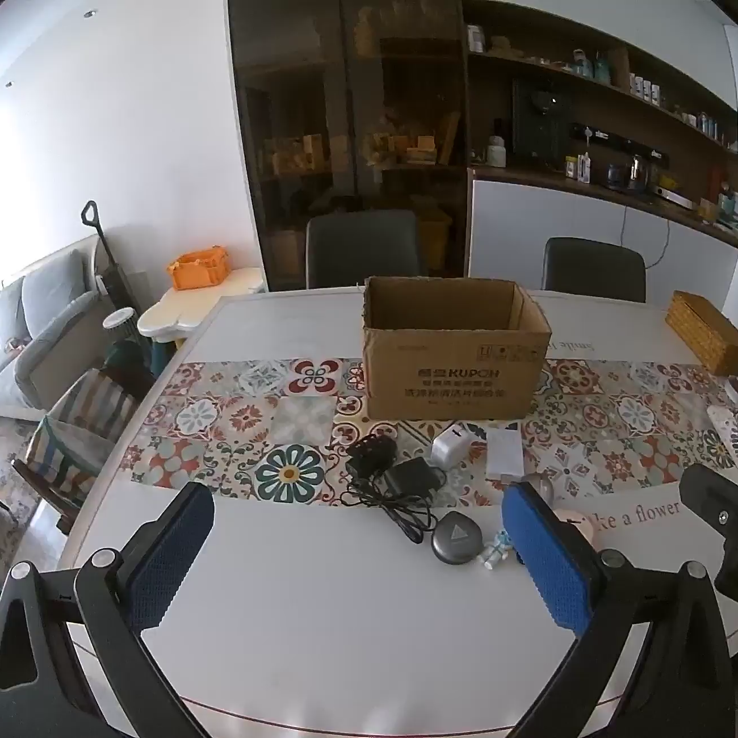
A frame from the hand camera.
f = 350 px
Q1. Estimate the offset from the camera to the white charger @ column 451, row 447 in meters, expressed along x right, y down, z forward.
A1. 0.109, 0.071, 0.393

